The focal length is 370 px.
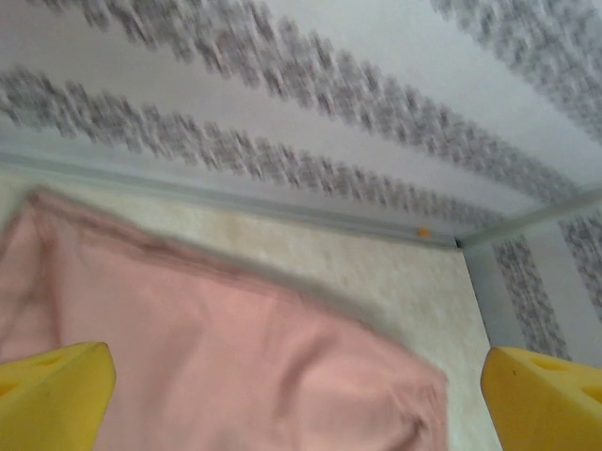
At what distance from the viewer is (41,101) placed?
0.302 meters

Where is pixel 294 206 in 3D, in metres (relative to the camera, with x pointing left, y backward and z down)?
(0.000, -0.544, -0.033)

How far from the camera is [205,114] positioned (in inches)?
13.63

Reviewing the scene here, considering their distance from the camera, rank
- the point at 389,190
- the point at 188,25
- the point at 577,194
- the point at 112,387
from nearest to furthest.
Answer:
the point at 112,387 < the point at 188,25 < the point at 389,190 < the point at 577,194

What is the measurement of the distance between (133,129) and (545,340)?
79.1 cm

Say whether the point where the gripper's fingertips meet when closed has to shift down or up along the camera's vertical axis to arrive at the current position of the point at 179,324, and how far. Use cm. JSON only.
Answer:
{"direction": "down", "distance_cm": 5.9}

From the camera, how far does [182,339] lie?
1.166 feet

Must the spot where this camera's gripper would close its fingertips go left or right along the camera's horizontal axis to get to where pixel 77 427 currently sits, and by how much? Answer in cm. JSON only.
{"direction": "left", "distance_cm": 4.9}

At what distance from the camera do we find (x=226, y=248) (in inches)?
17.52

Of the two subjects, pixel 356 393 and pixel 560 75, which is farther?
pixel 356 393

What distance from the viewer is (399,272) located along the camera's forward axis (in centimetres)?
63.1

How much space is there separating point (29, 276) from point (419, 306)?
55.1cm

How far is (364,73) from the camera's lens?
0.327 meters

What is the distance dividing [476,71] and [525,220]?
0.512m

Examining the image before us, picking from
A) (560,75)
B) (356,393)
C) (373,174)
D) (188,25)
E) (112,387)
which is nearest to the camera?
(112,387)

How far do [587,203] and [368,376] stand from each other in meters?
0.547

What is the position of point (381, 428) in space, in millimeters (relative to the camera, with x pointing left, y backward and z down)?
(-103, -436, 238)

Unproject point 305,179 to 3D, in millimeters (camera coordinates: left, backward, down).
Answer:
(-14, -492, -65)

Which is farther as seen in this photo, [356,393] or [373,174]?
[373,174]

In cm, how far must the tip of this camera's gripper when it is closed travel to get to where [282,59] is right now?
26.8

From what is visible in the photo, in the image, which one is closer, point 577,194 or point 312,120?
point 312,120

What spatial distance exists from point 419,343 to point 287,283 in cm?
26.4

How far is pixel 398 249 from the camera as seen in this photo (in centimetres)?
65.4

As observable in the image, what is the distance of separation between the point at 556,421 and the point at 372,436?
0.407 meters

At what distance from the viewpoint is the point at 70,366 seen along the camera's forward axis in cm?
7.8

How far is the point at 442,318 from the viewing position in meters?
0.657

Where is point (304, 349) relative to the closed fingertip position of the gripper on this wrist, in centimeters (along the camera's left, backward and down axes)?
(-0.9, -30.6, 9.7)
